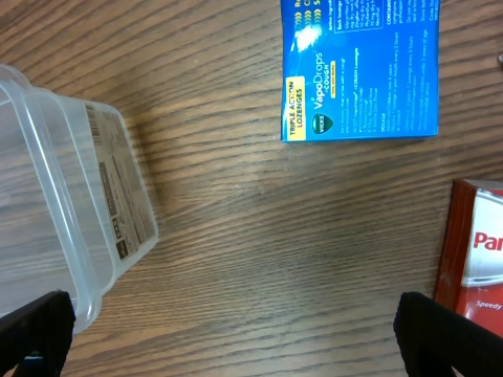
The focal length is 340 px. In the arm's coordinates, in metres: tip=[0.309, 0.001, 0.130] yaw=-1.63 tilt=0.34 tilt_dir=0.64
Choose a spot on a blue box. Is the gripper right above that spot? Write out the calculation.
Blue box: at (362, 89)
Where the gripper would land: (276, 203)
Gap right in the image ~ 0.045 m
Gap up in the image ~ 0.071 m
Image right, in the arm's axes = (cos(yaw), sin(yaw)) = (cos(-1.63), sin(-1.63)) = (-0.059, -0.998)
Image up, in the arm's axes = (-sin(yaw), cos(yaw)) = (0.998, -0.059)
Move = gap right * image right + gap up * image up = 0.045 * (-0.059, -0.998) + 0.071 * (0.998, -0.059) = (0.068, -0.049) m
Target = tip + move = (0.309, 0.001) + (0.068, -0.049) = (0.377, -0.048) m
Length of the move = sqrt(0.068**2 + (-0.049)**2) = 0.084 m
Lined up (within 0.02 m)? 0.084 >= 0.02, so no
